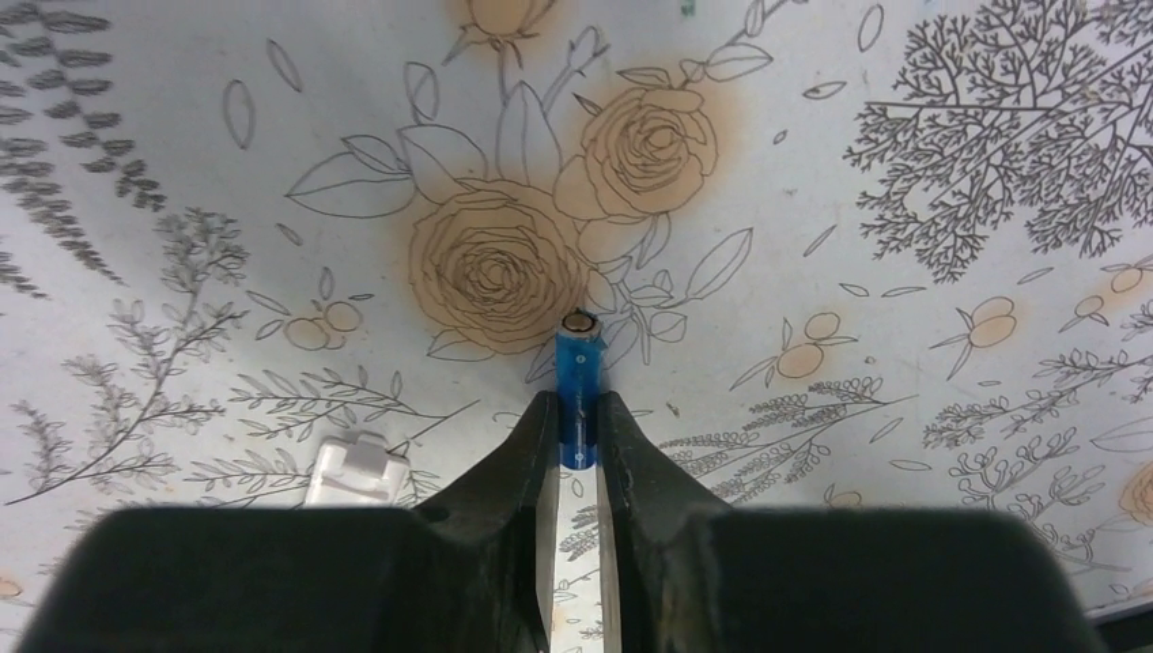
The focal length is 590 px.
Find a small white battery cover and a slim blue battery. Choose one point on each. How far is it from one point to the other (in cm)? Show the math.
Small white battery cover: pixel (356, 468), depth ≈ 15.7 cm
Slim blue battery: pixel (578, 372), depth ≈ 14.1 cm
Offset in the image plane ≈ 6.5 cm
Depth offset = 15.7 - 14.1 = 1.6 cm
Distance = √(offset in the image plane² + depth offset²) = √(6.5² + 1.6²) = 6.7 cm
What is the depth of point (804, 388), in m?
0.15
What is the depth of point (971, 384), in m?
0.15
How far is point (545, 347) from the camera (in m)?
0.14
